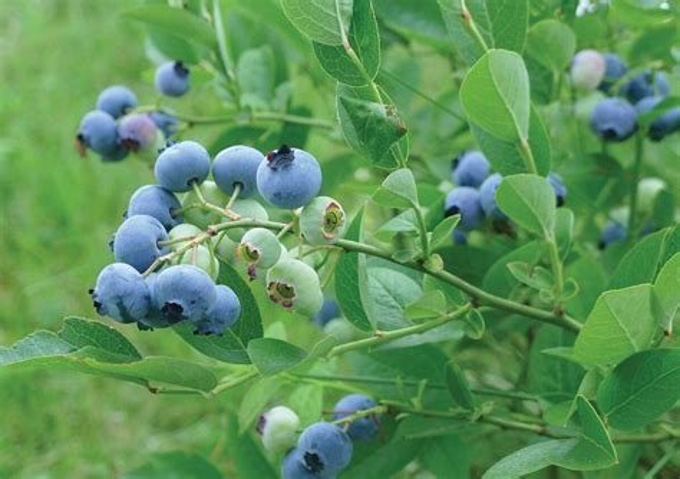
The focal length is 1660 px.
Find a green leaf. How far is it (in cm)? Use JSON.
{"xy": [353, 280], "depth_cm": 42.4}
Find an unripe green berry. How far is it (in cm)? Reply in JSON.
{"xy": [294, 287], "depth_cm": 37.9}
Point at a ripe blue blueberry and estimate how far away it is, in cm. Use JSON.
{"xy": [289, 178], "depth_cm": 36.6}
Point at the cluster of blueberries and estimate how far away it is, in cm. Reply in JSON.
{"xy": [213, 238], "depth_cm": 38.1}
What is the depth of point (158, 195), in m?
0.38
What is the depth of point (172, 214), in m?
0.39
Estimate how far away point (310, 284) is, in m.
0.38
